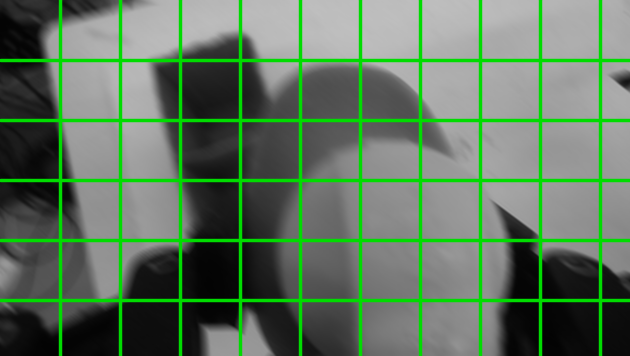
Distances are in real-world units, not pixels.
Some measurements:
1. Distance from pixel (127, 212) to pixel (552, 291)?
20.3 inches
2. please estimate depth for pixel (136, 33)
19.4 inches
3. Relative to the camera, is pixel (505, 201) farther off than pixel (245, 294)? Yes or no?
yes
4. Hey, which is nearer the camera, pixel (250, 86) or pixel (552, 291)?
pixel (552, 291)
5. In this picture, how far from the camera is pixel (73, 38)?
19.5 inches
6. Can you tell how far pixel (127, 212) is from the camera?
18.4 inches
